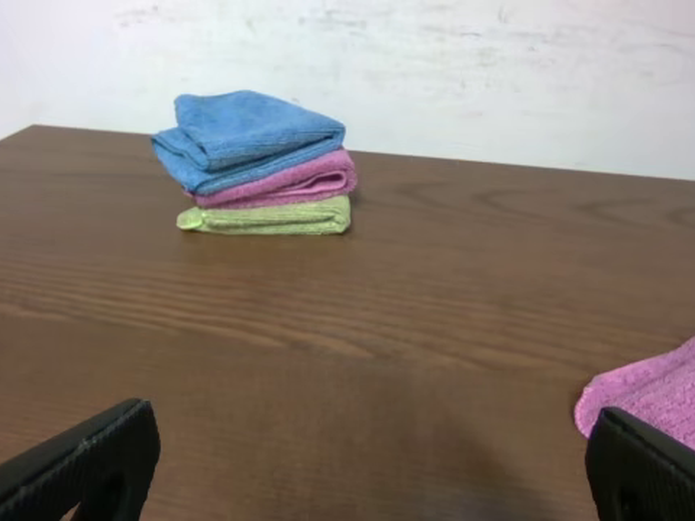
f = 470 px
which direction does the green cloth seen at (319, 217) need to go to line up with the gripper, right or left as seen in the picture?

Right

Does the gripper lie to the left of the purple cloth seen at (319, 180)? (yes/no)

No

